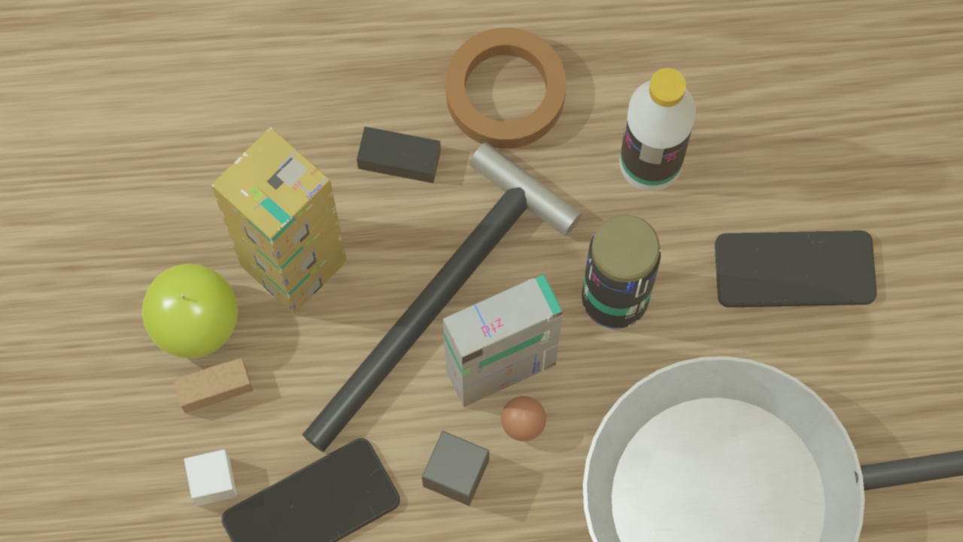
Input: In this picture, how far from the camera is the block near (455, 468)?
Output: 1.77 m
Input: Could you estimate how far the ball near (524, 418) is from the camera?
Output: 1.79 m
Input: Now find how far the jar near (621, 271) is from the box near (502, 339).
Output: 0.12 m
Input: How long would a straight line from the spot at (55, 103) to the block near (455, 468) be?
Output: 0.52 m
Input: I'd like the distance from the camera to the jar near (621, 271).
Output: 1.71 m
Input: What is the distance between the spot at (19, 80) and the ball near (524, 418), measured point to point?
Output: 0.57 m
